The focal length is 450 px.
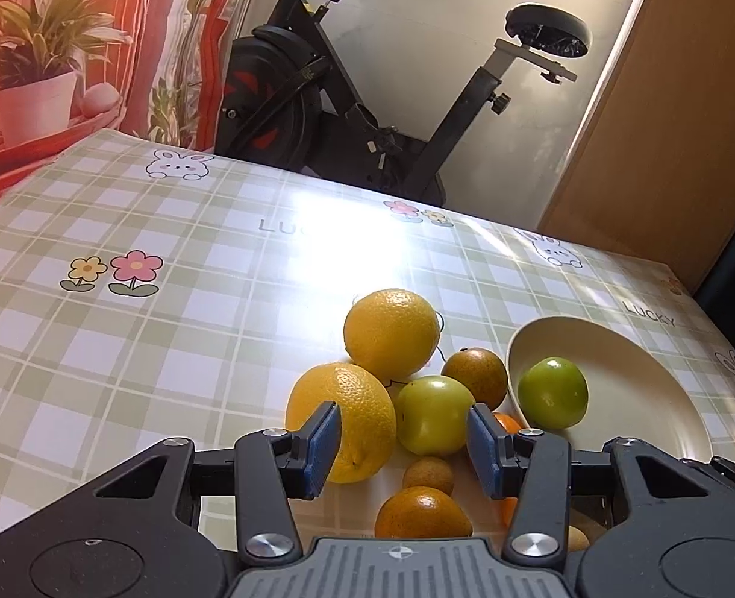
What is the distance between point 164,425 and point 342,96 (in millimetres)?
1007

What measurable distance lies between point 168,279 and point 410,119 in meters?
1.19

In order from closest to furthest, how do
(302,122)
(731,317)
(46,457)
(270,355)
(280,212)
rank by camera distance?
(46,457), (270,355), (280,212), (731,317), (302,122)

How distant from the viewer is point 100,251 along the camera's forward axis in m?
0.30

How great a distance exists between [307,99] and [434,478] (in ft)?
3.53

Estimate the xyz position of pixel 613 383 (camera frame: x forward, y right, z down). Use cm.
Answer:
(33.2, 20.3, 7.0)

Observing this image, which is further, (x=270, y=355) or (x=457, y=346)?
(x=457, y=346)

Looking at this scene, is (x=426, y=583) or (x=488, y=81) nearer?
(x=426, y=583)

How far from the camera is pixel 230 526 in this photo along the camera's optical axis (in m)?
0.18

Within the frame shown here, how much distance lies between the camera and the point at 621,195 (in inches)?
24.43

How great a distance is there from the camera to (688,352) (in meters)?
0.42

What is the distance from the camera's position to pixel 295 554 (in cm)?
5.8

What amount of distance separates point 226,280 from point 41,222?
18.1cm

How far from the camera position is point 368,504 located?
210 mm

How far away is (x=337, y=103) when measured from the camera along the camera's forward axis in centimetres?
106.3

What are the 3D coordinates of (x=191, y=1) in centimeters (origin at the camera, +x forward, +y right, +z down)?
(70.3, -35.8, -58.4)

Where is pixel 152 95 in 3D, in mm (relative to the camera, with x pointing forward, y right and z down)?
(729, -414, -384)

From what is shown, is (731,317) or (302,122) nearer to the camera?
(731,317)

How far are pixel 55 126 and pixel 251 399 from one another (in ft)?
1.69

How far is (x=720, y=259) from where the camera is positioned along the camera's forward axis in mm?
578

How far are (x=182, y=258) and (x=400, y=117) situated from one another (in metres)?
1.16

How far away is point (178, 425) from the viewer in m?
0.21

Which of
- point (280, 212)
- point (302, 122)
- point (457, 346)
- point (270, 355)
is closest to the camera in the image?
point (270, 355)
